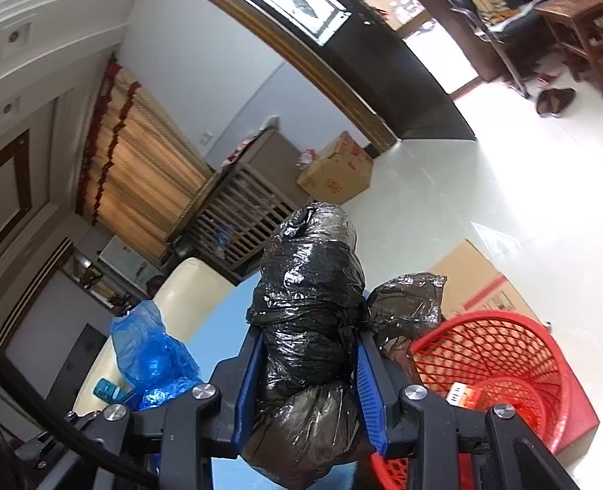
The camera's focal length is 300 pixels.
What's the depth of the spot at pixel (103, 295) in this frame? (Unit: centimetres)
Estimated at 402.3 centimetres.
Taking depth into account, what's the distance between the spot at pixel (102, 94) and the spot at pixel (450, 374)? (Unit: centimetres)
I get 372.8 centimetres.
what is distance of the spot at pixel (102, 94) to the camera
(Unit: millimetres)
The spot at pixel (102, 94) sits about 2518 millimetres away.
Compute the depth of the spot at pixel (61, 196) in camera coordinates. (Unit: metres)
The depth is 3.555 metres.
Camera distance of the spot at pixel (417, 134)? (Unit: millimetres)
Around 2050 millimetres.
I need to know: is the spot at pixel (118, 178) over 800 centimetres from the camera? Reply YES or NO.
NO
